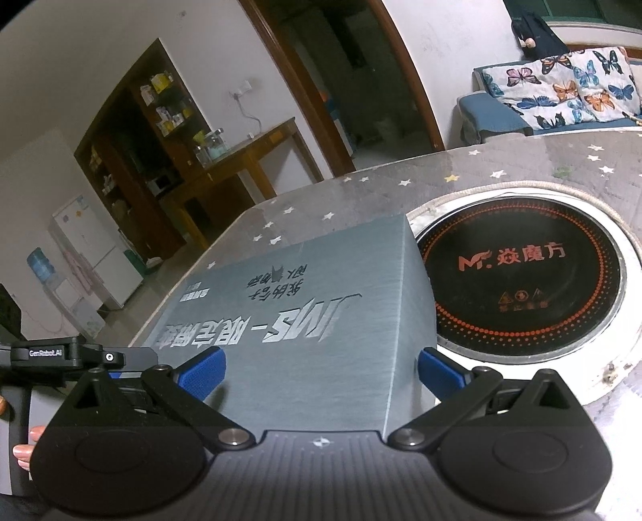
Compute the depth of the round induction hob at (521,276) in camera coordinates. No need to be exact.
22 cm.

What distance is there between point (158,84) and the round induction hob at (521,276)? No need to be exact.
301 cm.

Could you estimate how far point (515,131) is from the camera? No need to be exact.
89 cm.

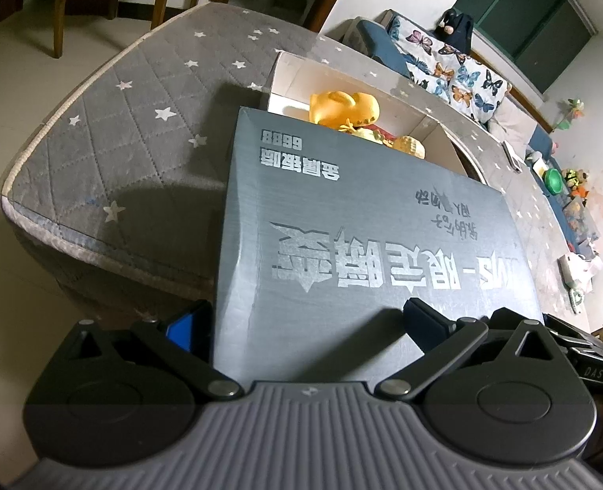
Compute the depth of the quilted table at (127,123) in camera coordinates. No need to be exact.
26 cm.

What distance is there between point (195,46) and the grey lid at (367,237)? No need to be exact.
45 cm.

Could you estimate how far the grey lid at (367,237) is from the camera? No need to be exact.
16 cm.

